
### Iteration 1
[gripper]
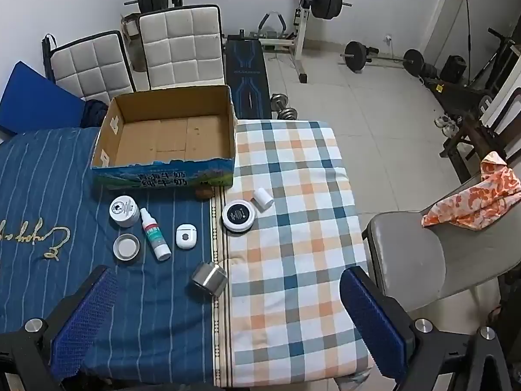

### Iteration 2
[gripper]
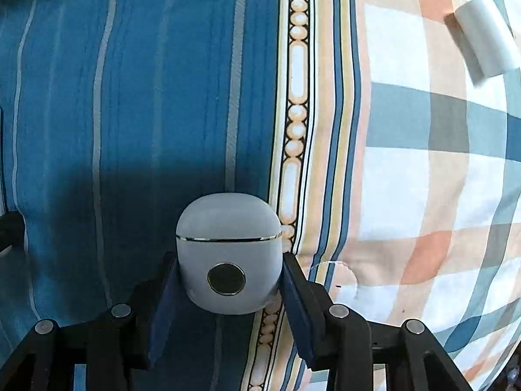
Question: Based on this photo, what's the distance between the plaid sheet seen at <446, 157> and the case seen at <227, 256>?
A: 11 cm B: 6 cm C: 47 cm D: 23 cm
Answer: A

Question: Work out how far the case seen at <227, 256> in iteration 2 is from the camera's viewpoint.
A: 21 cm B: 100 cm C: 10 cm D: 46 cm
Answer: C

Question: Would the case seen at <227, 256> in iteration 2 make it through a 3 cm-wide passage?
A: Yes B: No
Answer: B

